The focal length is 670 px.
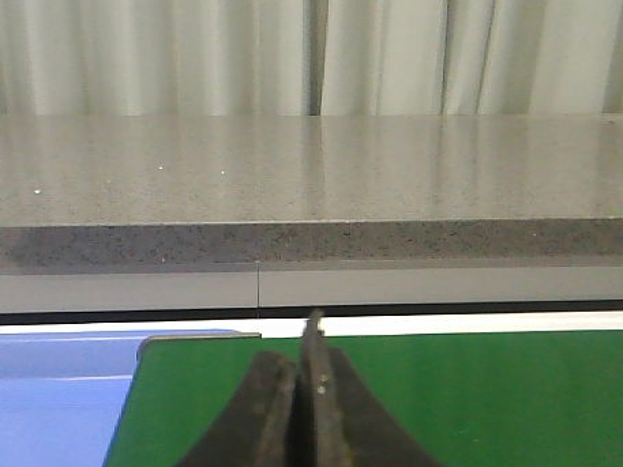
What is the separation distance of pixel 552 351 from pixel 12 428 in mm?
360

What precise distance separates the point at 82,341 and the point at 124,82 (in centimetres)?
75.7

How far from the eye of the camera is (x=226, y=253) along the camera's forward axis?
59.8 cm

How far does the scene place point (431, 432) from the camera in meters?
0.345

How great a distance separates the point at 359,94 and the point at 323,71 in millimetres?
78

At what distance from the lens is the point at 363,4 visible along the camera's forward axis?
1167 mm

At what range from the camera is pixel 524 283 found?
62.7 cm

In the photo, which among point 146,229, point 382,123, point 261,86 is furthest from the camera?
point 261,86

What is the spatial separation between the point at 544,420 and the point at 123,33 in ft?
3.262

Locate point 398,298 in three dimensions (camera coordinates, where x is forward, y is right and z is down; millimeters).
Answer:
(627, 82, 61)

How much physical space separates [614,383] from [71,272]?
44.3 centimetres

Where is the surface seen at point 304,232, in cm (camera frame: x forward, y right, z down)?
(59.5, -0.6, -0.1)

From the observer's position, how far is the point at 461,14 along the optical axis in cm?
117.5

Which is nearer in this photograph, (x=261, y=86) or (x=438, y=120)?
(x=438, y=120)

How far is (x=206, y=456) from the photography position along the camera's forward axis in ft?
0.266

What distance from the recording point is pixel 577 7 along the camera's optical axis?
1208mm

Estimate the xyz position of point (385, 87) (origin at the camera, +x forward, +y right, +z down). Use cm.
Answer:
(120.6, 13.2, -26.2)

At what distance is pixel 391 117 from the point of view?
3.851ft

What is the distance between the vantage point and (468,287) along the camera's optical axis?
62.7 centimetres

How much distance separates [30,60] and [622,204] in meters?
0.967

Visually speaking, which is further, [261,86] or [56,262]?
[261,86]

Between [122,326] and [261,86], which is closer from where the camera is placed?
[122,326]

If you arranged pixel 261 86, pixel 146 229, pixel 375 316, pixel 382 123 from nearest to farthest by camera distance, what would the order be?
pixel 146 229
pixel 375 316
pixel 382 123
pixel 261 86
